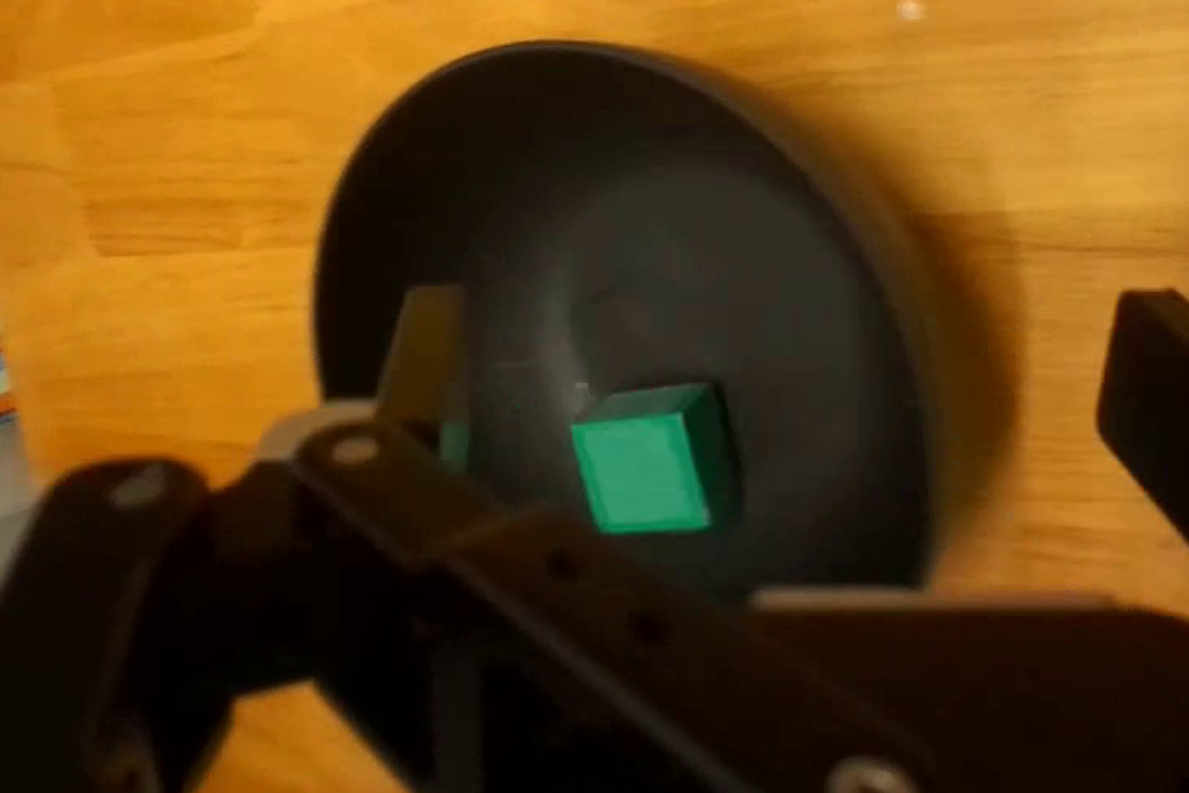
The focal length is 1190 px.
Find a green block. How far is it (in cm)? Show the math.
Pixel: (648, 432)
Opposite edges: (582, 479), (730, 446)
Size in pixels = sqrt((730 - 582)^2 + (479 - 446)^2) = 152 px
Real size ≈ 4.1 cm
Depth = focal length * real size / size in pixels = 1190 * 4.1 / 152 = 32.1 cm
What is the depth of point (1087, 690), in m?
0.086
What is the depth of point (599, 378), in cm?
35.1
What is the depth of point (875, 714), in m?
0.073
